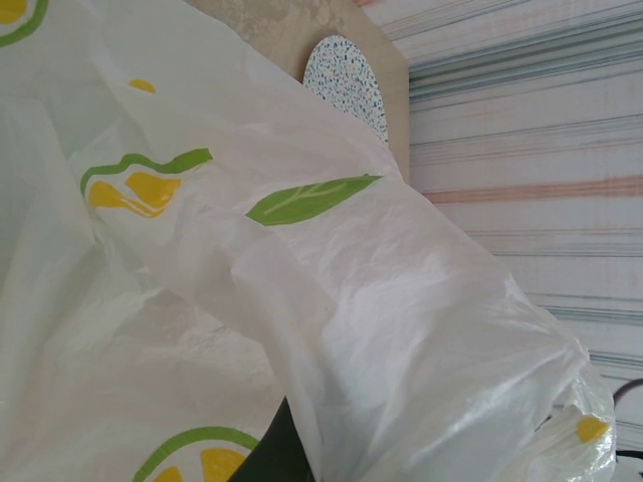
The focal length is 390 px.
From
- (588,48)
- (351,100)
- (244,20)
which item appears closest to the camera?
(244,20)

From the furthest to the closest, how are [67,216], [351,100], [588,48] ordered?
[588,48], [351,100], [67,216]

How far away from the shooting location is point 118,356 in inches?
8.41

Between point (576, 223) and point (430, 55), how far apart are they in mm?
415

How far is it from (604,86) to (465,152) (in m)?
0.247

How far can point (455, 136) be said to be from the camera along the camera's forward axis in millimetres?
805

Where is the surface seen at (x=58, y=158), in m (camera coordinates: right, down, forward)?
(-0.145, -0.045, 0.217)

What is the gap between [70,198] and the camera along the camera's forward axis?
0.214m

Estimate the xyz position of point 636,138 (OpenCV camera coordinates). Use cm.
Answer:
(53.7, -16.9, 65.2)

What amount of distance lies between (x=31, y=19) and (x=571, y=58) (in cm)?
80.0

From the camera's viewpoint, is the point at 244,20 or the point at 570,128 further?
the point at 570,128

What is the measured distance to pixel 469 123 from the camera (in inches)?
31.10

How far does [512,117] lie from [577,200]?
0.194 metres

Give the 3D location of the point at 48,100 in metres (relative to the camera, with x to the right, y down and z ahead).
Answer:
(-0.154, -0.079, 0.221)

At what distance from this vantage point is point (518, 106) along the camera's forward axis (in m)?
0.741

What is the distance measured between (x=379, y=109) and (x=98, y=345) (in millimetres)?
550

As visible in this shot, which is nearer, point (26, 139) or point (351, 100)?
point (26, 139)

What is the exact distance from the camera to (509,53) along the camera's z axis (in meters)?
0.729

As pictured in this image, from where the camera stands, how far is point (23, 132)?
216 mm

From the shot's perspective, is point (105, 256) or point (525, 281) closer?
point (105, 256)

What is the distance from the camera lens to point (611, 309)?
0.674 meters

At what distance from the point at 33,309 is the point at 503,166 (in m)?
0.778

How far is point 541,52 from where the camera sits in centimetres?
71.4
